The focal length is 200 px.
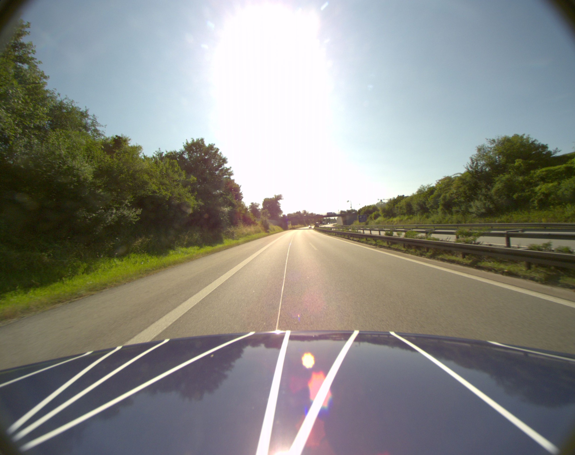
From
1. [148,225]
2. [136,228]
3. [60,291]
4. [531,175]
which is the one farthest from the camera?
[531,175]

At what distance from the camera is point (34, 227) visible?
30.2ft

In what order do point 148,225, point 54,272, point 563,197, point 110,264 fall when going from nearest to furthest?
point 54,272 → point 110,264 → point 148,225 → point 563,197

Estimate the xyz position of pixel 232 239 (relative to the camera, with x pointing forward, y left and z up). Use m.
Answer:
(28.18, 7.79, -1.39)

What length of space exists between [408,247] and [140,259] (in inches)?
574

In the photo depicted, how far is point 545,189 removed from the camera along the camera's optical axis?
19.0 meters

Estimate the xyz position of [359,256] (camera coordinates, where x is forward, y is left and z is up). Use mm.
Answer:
(10870, -3787, -1432)

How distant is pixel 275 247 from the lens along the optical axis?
16.2 meters

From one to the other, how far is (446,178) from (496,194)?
12.2m

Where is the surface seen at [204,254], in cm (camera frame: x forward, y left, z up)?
(1272, 527, -157)

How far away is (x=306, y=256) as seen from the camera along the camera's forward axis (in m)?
11.3

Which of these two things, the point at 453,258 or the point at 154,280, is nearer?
the point at 154,280

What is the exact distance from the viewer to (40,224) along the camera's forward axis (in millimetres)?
9214

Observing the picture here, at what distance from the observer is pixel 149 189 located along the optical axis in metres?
13.3

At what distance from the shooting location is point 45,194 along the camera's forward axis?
8272 mm

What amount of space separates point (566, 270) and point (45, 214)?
1725 cm

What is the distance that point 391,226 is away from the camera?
4017 cm

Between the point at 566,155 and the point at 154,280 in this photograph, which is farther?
the point at 566,155

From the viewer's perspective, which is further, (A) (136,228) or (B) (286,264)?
(A) (136,228)

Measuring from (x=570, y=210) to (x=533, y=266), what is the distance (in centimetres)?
2192

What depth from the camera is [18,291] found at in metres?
5.98

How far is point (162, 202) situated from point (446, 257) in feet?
55.6

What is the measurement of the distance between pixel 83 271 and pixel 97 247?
1.96 m
